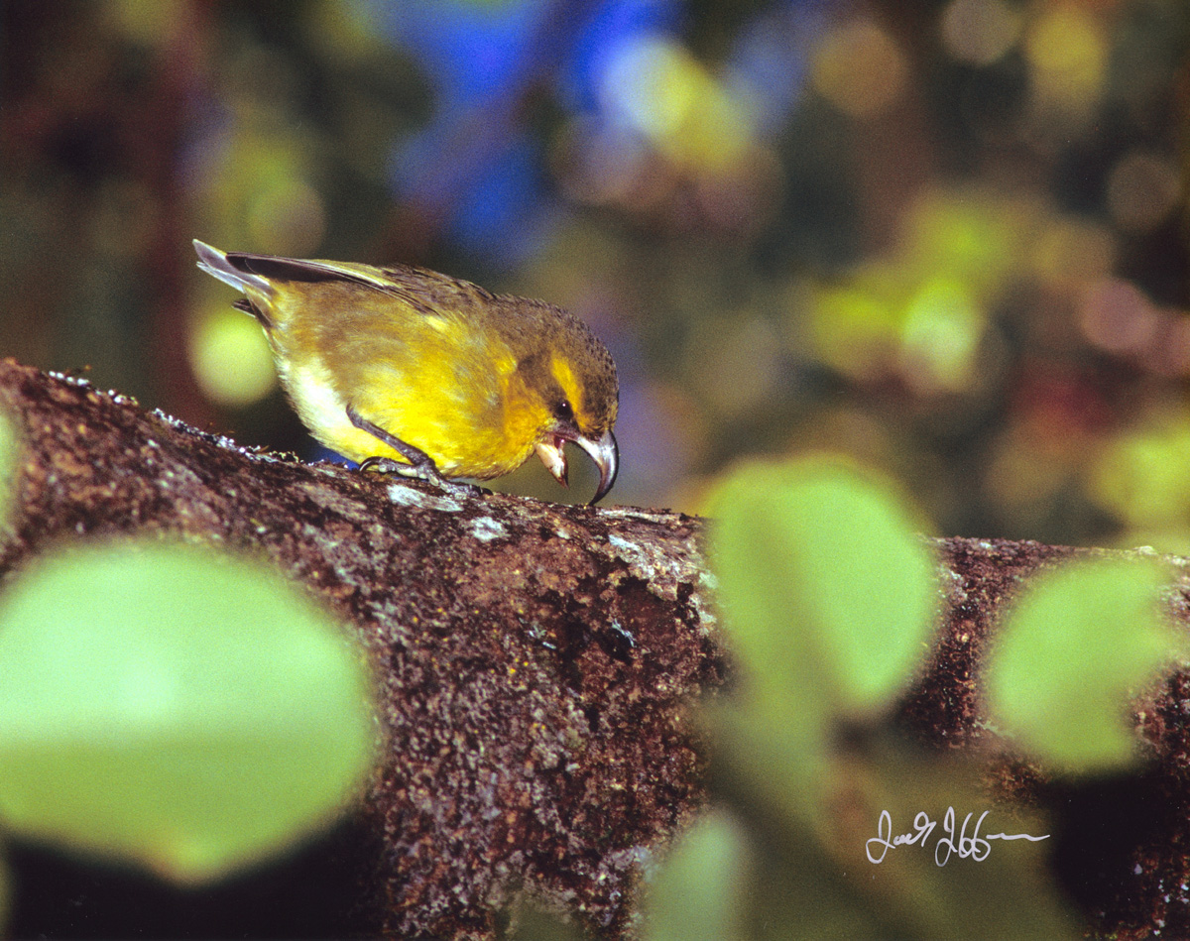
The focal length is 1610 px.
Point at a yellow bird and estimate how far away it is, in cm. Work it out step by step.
Position in the image: (429, 368)
Opposite edges: (201, 268), (612, 428)
Apparent size = √((612 - 201)² + (428 - 268)²) = 441 px
Physical size ≈ 12.5 cm
Distance from the camera = focal length × physical size / apparent size = 1610 × 12.5 / 441 = 45.6 cm
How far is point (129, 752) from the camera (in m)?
0.136
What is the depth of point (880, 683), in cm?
14.8
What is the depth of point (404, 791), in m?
0.233
